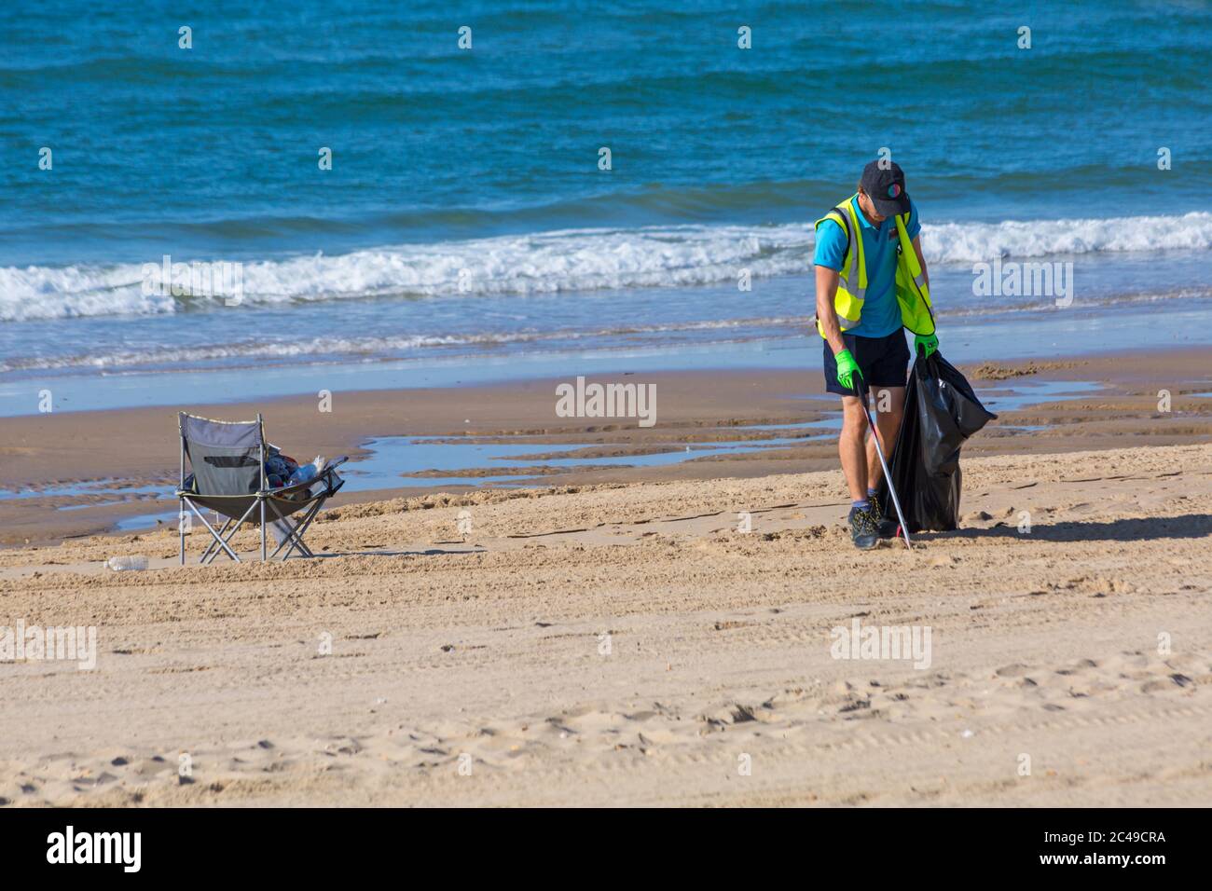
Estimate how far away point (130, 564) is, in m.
12.633
